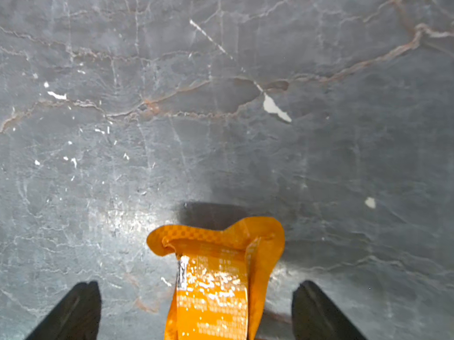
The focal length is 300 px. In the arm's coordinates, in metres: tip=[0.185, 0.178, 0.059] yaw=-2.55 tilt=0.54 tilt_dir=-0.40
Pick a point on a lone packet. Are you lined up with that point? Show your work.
Lone packet: pixel (215, 304)
Spot straight below the gripper: (223, 249)
Error right in the picture ≈ -0.003 m
Error up in the picture ≈ -0.022 m
Picture right, in the arm's axes = (cos(yaw), sin(yaw)) = (cos(-2.55), sin(-2.55)) = (-0.830, -0.558)
Picture up, in the arm's axes = (-sin(yaw), cos(yaw)) = (0.558, -0.830)
Move = error right × picture right + error up × picture up = -0.003 × (-0.830, -0.558) + (-0.022) × (0.558, -0.830) = (-0.010, 0.020) m
Target = tip + move = (0.185, 0.178) + (-0.010, 0.020) = (0.175, 0.198) m
Distance to move = √((-0.010)² + 0.020²) = 0.022 m
Lined up (within 0.02 m)? 0.022 ≥ 0.02, so no
